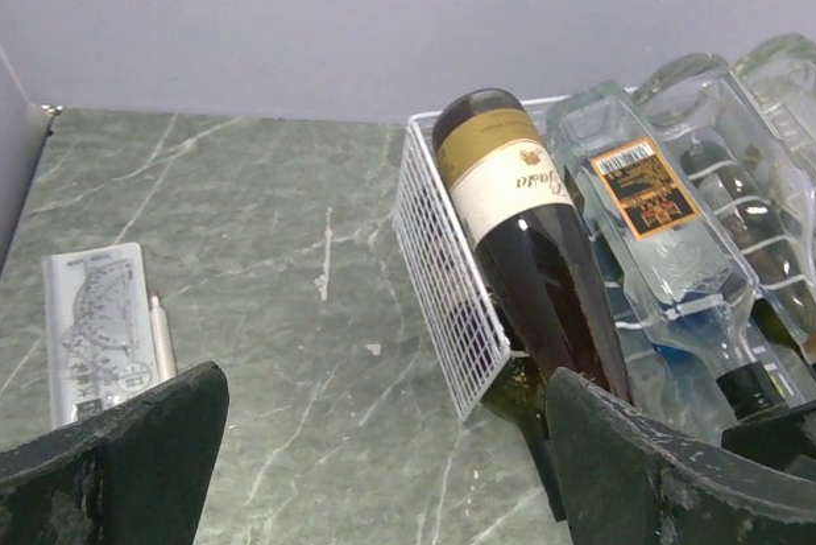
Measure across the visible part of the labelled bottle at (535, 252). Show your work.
Physical size ≈ 7.2 cm
Edges: (482, 275), (585, 231)
Apparent size = √((585 − 482)² + (275 − 231)²) = 112 px
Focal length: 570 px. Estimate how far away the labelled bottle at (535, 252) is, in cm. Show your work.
Distance = focal length × physical size / apparent size = 570 × 7.2 / 112 = 36.6 cm
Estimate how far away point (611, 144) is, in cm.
41.3
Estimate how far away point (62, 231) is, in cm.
51.8
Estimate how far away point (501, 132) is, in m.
0.38
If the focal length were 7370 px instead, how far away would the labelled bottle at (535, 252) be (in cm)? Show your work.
Distance = focal length × physical size / apparent size = 7370 × 7.2 / 112 = 473.8 cm
